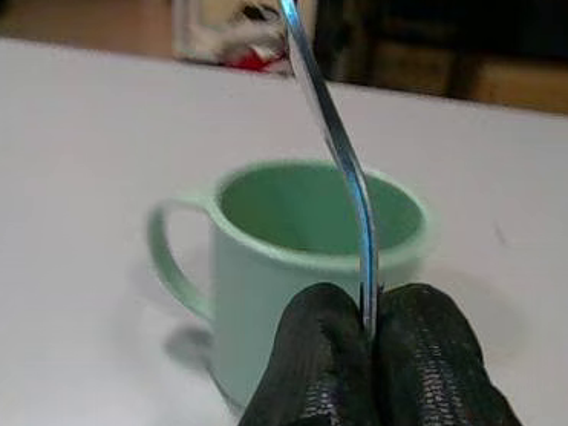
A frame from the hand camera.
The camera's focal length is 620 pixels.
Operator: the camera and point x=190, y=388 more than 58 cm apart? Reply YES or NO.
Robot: NO
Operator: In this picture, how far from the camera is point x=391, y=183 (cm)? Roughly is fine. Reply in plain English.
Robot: Roughly 24 cm from the viewpoint.
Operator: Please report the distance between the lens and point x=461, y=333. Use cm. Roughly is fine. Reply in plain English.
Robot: Around 8 cm.
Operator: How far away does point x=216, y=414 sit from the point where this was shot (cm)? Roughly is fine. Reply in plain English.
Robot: Around 23 cm.
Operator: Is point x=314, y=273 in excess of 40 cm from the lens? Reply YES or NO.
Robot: NO
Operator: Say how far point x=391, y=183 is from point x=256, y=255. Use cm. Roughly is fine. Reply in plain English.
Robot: That's roughly 7 cm.
